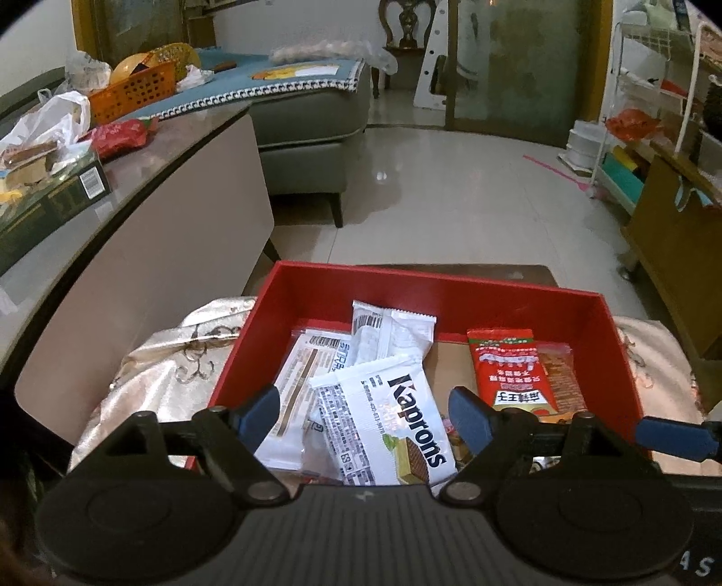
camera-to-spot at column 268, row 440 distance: 18.3 centimetres
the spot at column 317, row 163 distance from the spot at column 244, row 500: 76.7 centimetres
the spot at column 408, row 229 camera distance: 89.0 centimetres
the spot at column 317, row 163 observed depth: 71.6 centimetres
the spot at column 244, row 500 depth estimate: 5.6 centimetres
